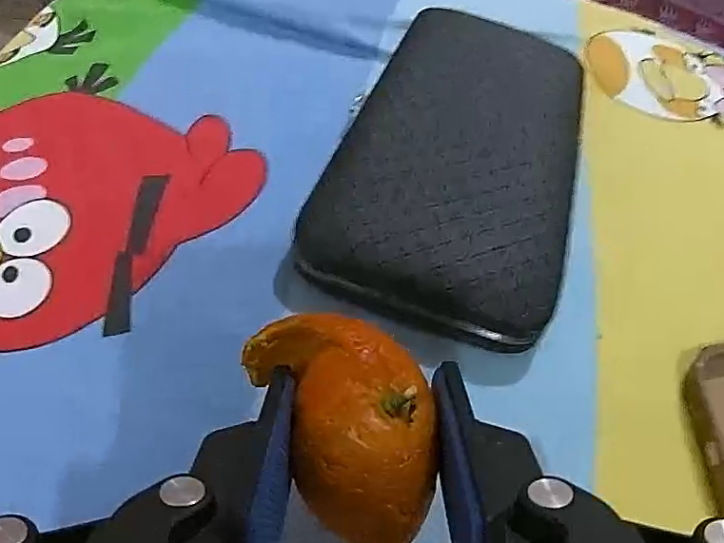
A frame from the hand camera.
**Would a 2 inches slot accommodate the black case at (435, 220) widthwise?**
no

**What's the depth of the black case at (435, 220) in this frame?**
175 millimetres

